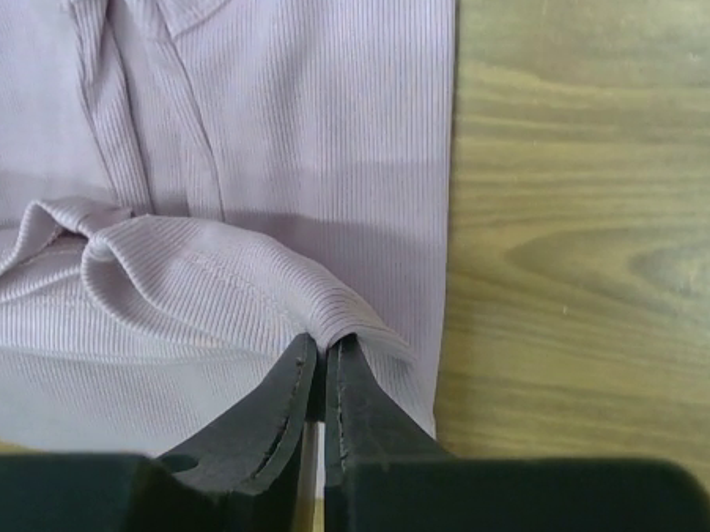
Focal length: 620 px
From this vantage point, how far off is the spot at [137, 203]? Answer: 8.4 inches, roughly.
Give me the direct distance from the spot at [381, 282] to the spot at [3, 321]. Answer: Best guess: 4.6 inches.
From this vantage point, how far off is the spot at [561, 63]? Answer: It's about 6.9 inches away.
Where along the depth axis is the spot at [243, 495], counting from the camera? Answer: 1.8 inches.
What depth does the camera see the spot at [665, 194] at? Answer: About 7.0 inches.
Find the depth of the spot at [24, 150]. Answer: It's 8.9 inches away.
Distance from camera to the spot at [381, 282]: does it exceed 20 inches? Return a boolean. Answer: False
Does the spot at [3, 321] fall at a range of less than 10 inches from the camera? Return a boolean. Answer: True
